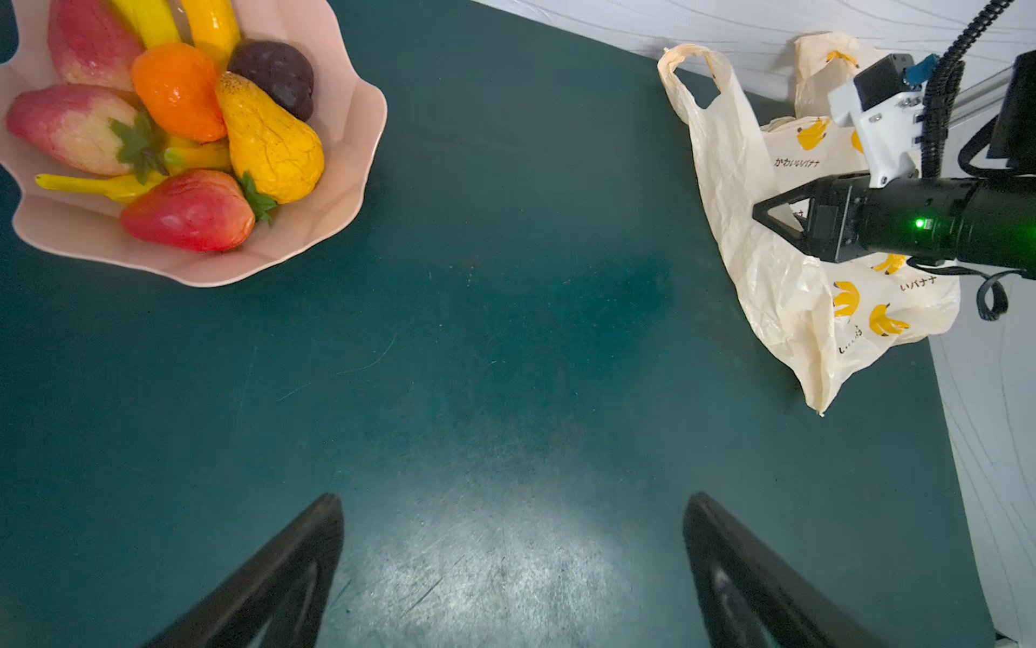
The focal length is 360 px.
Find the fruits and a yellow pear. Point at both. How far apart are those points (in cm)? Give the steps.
Fruits: pixel (185, 129), depth ≈ 25.5 cm
Yellow pear: pixel (269, 146), depth ≈ 26.5 cm
Gap across the image ≈ 5.3 cm
Depth gap = 26.5 - 25.5 = 1.0 cm
Straight-line distance = √(gap across the image² + depth gap²) = √(5.3² + 1.0²) = 5.4 cm
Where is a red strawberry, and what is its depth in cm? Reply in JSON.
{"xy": [188, 210], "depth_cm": 24.4}
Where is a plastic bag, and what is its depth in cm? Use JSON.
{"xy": [785, 291], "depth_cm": 41.2}
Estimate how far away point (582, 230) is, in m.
0.407
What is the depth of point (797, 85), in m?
0.498
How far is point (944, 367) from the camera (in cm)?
55.3
